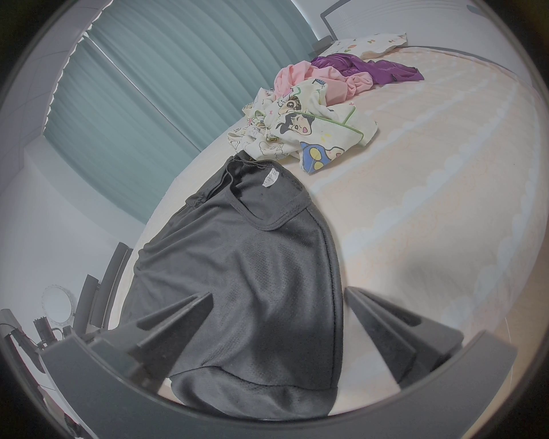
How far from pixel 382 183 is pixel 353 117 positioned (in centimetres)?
8.3

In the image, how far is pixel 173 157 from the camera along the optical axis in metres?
1.419

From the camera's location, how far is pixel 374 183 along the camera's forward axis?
0.112 meters

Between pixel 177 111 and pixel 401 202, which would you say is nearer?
pixel 401 202

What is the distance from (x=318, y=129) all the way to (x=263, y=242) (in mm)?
137

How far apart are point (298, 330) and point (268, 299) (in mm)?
31

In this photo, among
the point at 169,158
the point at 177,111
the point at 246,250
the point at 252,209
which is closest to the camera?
the point at 246,250

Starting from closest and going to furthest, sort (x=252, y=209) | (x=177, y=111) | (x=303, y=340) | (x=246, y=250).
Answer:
(x=303, y=340) → (x=246, y=250) → (x=252, y=209) → (x=177, y=111)

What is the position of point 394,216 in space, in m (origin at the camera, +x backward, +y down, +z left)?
(-0.087, -0.002, -0.085)

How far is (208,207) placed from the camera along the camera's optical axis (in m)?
0.252

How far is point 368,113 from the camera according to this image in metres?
0.172

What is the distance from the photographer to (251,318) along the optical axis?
0.097m

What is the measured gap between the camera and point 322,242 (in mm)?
103

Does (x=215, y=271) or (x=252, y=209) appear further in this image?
(x=252, y=209)

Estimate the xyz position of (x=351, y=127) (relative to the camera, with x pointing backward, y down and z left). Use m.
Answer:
(-0.131, -0.099, -0.083)

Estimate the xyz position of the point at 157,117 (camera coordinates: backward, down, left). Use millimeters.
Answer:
(-1078, -1046, 1188)

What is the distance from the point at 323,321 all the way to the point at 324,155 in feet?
0.495

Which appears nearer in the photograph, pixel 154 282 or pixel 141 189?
pixel 154 282

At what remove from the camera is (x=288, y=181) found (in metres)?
0.173

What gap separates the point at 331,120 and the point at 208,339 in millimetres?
247

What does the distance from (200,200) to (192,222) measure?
6.1 cm

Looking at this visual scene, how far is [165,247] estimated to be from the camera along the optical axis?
0.304 m

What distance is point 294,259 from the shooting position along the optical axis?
0.111 metres
